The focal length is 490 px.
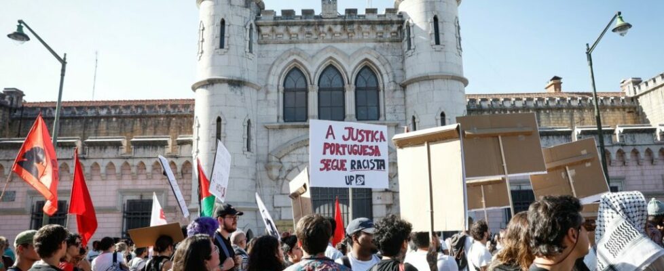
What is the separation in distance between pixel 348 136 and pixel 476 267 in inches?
154

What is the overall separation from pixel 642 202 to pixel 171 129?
2236 cm

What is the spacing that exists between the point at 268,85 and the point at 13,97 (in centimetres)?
1489

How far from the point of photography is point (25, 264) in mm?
4566

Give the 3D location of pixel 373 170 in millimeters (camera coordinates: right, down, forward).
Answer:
(780, 664, 9305)

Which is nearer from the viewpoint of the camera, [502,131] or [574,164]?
[502,131]

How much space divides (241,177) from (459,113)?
7.63m

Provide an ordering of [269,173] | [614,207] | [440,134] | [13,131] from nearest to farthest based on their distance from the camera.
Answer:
[614,207], [440,134], [269,173], [13,131]

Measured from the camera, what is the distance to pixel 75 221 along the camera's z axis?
688 inches

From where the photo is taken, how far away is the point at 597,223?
281cm

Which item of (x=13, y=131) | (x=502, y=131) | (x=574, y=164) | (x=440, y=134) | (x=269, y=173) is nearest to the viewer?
(x=440, y=134)

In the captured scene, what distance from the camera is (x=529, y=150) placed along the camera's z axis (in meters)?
7.26

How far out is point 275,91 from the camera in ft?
57.0

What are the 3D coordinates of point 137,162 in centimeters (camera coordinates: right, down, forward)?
(-706, 100, 1778)

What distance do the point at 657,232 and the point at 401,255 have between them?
231 cm

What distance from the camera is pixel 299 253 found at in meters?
6.02

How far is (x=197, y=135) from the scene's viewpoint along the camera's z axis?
16.4 meters

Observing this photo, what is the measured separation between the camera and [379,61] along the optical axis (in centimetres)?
1758

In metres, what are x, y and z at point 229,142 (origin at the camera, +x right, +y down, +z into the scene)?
(-3.35, 0.23, 15.97)

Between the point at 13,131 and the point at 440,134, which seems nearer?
the point at 440,134

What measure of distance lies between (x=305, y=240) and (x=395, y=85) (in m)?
14.2

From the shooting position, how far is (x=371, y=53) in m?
17.6

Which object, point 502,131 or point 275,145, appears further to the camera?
point 275,145
